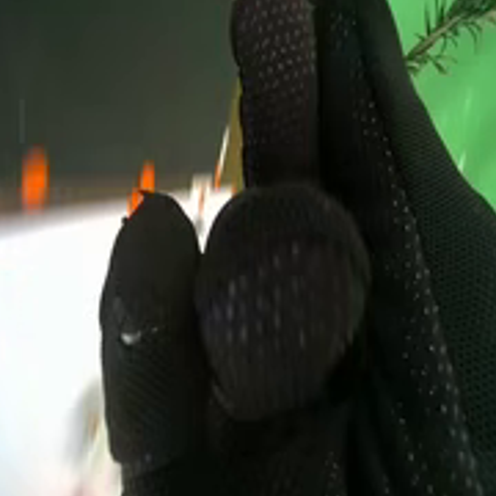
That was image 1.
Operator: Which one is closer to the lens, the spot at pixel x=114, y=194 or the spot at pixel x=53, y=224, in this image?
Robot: The spot at pixel x=53, y=224
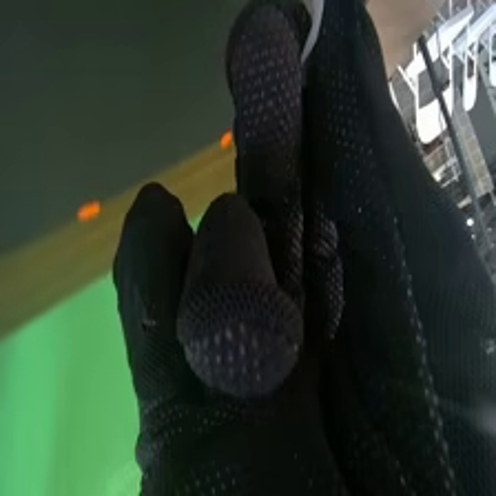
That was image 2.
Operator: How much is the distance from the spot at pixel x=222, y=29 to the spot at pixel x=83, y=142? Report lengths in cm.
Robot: 10.8cm
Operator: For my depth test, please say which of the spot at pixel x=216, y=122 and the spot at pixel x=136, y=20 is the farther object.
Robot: The spot at pixel x=216, y=122
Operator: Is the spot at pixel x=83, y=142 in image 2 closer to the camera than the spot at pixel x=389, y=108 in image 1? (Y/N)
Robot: N
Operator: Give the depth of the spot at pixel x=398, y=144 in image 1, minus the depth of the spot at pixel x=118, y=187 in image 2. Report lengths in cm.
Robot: -15.9cm
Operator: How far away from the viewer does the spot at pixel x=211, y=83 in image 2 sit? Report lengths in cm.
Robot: 20.3cm
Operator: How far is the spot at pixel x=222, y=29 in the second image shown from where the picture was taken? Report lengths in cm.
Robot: 17.7cm
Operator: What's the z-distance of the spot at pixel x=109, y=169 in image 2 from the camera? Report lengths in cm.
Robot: 20.3cm
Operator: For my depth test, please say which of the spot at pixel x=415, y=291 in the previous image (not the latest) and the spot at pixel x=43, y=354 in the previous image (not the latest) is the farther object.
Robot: The spot at pixel x=43, y=354 in the previous image (not the latest)
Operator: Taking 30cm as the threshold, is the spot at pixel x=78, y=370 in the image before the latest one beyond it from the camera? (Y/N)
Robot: N
